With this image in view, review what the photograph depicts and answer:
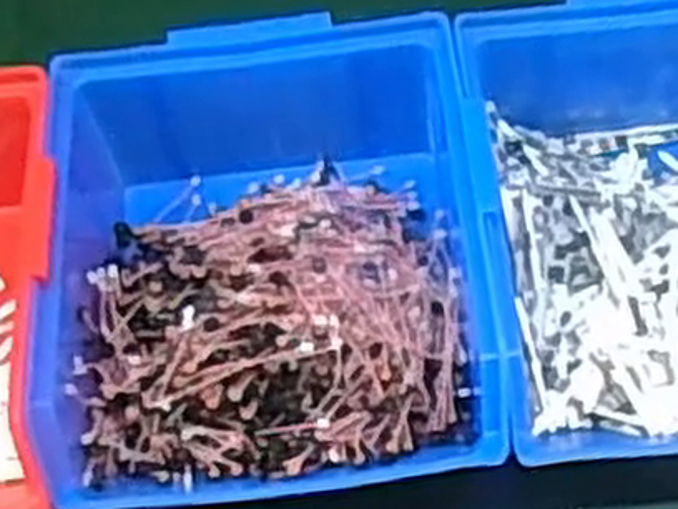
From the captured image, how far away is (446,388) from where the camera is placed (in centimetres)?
35.8

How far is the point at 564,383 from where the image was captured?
0.354m

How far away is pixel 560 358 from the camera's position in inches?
14.01

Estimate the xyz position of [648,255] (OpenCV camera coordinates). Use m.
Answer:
(0.090, 0.000, 0.361)

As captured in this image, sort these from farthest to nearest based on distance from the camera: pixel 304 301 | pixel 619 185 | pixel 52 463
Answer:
1. pixel 619 185
2. pixel 304 301
3. pixel 52 463

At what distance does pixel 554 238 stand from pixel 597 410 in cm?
5.3

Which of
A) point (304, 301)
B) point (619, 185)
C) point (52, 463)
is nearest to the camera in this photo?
point (52, 463)

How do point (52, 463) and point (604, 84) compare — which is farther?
point (604, 84)

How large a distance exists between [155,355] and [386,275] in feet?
0.242

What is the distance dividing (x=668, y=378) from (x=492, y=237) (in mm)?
63

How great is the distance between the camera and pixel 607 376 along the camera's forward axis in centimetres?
34.9

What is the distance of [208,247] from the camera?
1.230 feet

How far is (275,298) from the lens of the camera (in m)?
0.366

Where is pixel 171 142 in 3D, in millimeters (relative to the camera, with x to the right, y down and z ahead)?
(-55, -37, 417)

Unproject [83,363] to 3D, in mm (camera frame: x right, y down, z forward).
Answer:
(-70, 30, 351)

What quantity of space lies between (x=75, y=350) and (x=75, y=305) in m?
0.014

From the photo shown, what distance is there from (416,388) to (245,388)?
0.156 feet

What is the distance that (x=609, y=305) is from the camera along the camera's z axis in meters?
0.356

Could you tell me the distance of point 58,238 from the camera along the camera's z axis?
354 millimetres

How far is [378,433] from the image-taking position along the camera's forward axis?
34.6 centimetres

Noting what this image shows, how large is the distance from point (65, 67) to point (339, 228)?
3.75 inches

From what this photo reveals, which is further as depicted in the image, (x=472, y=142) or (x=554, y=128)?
(x=554, y=128)
